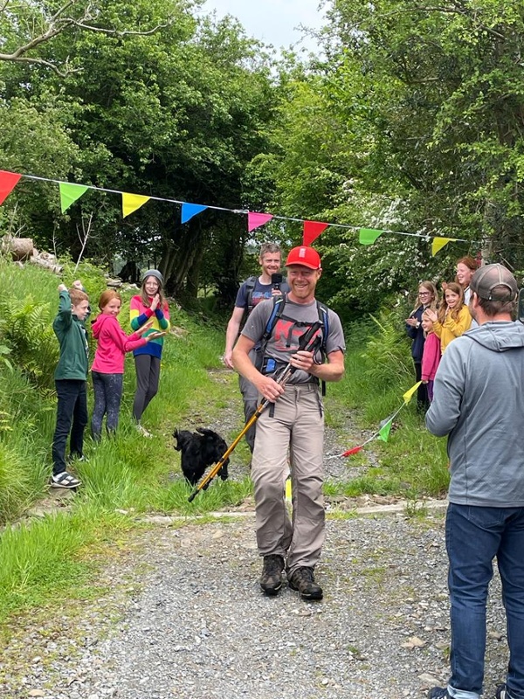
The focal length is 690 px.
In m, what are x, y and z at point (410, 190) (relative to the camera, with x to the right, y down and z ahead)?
(2.22, -2.39, 10.36)

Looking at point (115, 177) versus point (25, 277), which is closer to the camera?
point (25, 277)

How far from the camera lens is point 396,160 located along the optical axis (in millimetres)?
9938

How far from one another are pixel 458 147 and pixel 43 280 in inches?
274

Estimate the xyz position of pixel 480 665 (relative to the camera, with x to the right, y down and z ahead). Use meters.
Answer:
(0.91, 1.31, 2.85)

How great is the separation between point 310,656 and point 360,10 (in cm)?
832

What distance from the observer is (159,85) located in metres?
20.7

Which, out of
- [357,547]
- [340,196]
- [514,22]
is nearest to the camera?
[357,547]

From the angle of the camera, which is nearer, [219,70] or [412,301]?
[412,301]

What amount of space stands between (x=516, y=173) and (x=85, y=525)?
544 cm

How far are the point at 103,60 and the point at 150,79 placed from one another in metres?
1.41

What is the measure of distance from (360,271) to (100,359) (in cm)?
797

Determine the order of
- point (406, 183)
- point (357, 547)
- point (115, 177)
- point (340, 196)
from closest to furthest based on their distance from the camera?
point (357, 547) → point (406, 183) → point (340, 196) → point (115, 177)

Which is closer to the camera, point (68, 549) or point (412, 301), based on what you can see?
point (68, 549)

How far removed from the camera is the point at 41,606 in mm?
3932

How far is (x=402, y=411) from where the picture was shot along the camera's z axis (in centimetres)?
884

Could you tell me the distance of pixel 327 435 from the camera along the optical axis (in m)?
8.89

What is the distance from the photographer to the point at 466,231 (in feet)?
29.9

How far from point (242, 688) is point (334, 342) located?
207 centimetres

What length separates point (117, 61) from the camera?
766 inches

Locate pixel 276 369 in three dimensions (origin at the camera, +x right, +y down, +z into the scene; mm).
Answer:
(89, 121, 4254)

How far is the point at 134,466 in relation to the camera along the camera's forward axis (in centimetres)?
670

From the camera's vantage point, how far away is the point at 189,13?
2316 centimetres
